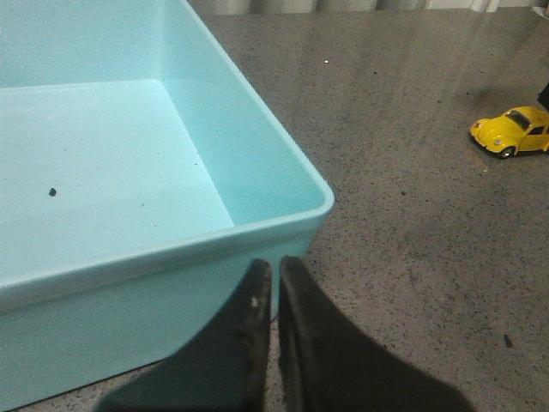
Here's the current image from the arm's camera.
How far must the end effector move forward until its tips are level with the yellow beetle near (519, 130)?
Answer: Around 32.3 cm to go.
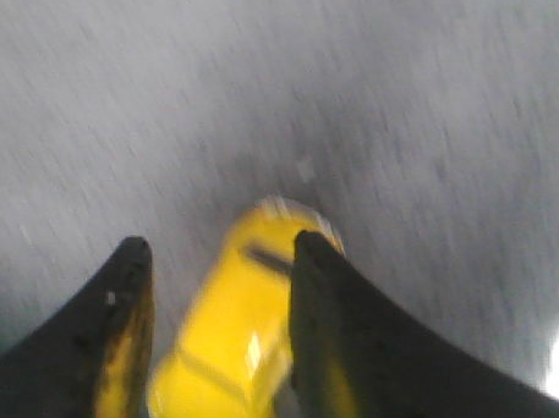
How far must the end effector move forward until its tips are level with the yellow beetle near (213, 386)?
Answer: Around 7.5 cm to go.
